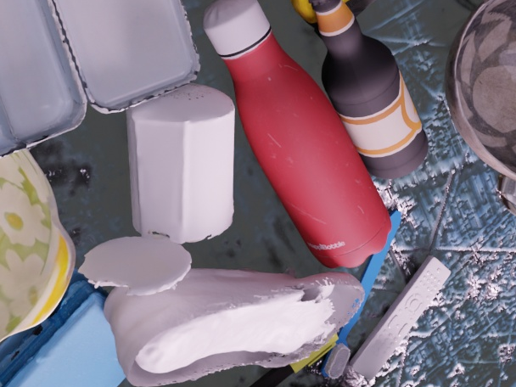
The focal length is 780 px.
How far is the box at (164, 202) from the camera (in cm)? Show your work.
Edges: (203, 84), (140, 295)
Physical size: about 14.9 cm
Size in the image = sqrt((203 - 140)^2 + (295 - 84)^2) = 220 px
Depth = focal length * physical size / size in the image = 780 * 14.9 / 220 = 52.8 cm
